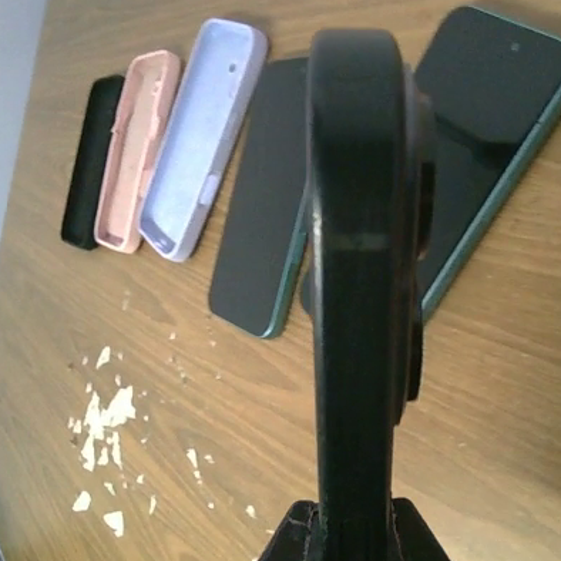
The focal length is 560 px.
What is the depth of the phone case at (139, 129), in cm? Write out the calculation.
True size ~ 15.4 cm
Edges: (111, 248), (158, 51)
Size in pixels = sqrt((158 - 111)**2 + (248 - 51)**2) = 203 px
Depth = focal length * true size / size in pixels = 560 * 15.4 / 203 = 42.5 cm
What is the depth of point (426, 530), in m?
0.08
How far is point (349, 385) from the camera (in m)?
0.06
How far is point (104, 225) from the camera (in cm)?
46.1
